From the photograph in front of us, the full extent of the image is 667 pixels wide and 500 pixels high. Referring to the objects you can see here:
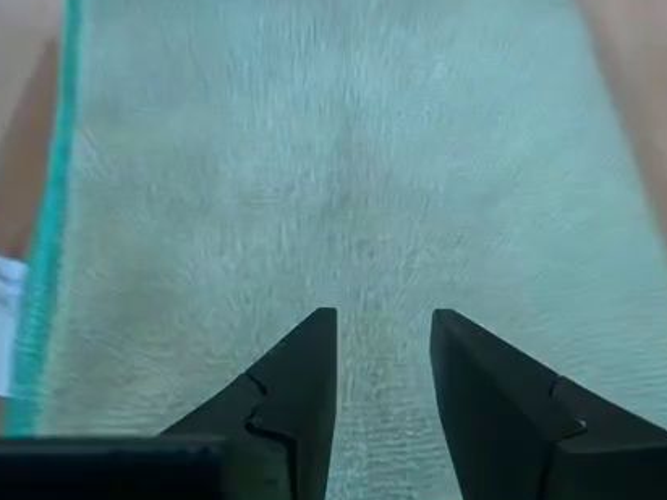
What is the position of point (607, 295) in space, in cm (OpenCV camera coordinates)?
(9.1, 1.5, 17.1)

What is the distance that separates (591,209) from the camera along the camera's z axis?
182 millimetres

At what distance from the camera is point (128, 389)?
0.483 ft

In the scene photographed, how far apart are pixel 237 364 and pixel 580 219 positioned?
0.125 metres

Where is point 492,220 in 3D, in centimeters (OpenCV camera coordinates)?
(5.4, -1.0, 17.7)

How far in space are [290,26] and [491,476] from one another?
17.7cm

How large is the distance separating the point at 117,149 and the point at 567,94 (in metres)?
0.167

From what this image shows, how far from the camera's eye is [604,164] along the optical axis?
190 mm

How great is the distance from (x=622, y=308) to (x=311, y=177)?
0.111 meters

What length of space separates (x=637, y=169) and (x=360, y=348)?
0.125m

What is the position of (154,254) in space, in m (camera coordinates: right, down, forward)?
(-0.055, 0.001, 0.162)

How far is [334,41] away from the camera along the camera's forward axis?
0.656 feet

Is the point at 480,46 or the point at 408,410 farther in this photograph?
the point at 480,46

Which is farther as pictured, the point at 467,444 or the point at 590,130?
the point at 590,130

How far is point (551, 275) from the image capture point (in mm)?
171

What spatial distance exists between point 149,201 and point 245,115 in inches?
1.76

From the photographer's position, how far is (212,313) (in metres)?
0.157

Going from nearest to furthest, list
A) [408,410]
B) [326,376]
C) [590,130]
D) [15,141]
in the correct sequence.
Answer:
[326,376] → [408,410] → [15,141] → [590,130]

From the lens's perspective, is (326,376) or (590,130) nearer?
(326,376)

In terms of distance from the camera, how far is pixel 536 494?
0.062 meters

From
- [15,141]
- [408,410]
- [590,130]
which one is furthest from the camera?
[590,130]

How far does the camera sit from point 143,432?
5.64 inches

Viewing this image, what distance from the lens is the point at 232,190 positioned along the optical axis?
17.3cm
